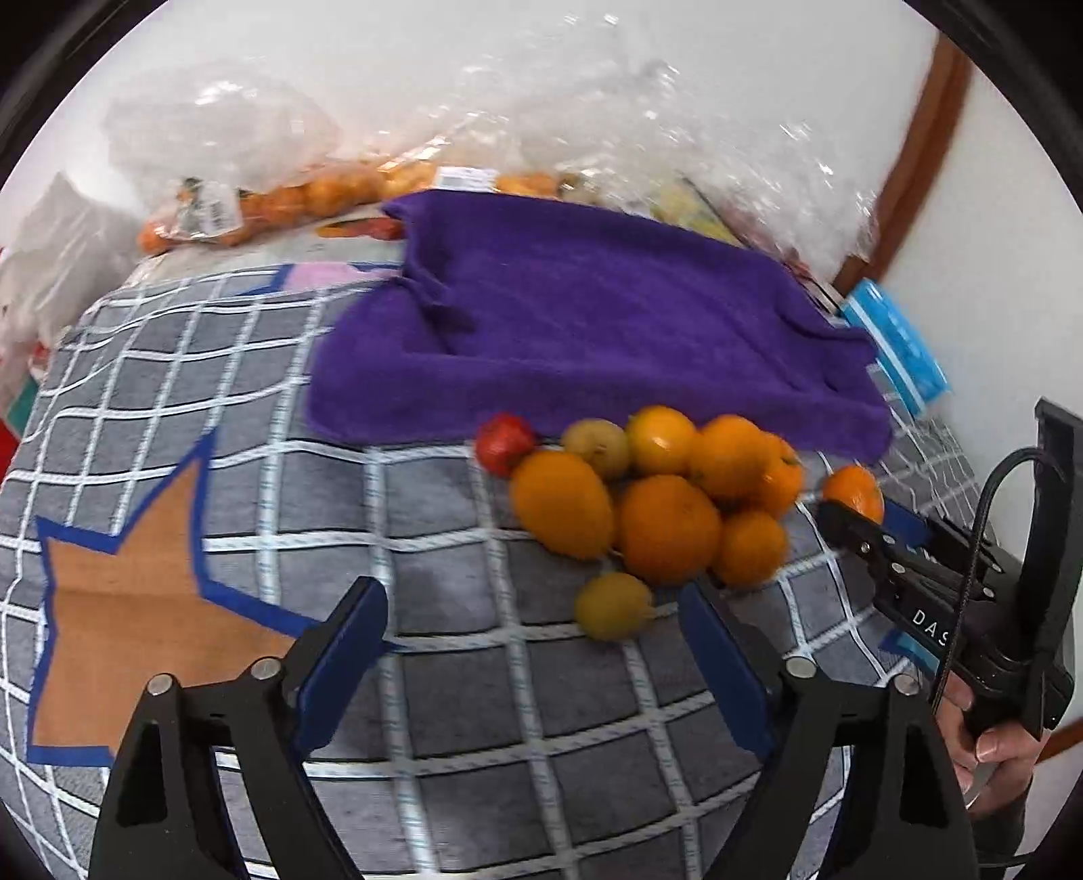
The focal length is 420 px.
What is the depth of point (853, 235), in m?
0.363
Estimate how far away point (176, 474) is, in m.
0.130
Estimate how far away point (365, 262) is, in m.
0.240
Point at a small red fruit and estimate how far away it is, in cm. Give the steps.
Pixel: (504, 444)
Edges: (481, 466), (523, 421)
Apparent size = sqrt((523 - 481)^2 + (466 - 421)^2) = 62 px
Real size ≈ 2.3 cm
Distance = focal length * real size / apparent size = 420 * 2.3 / 62 = 15.6 cm
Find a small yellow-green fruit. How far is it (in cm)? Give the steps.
Pixel: (612, 604)
Edges: (590, 638), (636, 578)
Apparent size = sqrt((636 - 590)^2 + (638 - 578)^2) = 76 px
Real size ≈ 2.5 cm
Distance = focal length * real size / apparent size = 420 * 2.5 / 76 = 13.8 cm
